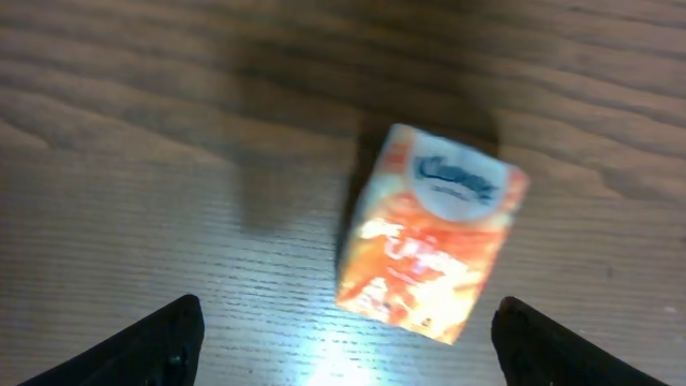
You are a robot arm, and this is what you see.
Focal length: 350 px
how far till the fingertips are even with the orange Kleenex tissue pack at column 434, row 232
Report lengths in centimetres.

3.4

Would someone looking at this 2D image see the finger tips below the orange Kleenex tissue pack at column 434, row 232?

Yep

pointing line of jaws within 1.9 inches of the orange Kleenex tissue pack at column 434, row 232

Yep

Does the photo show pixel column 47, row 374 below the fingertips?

Yep

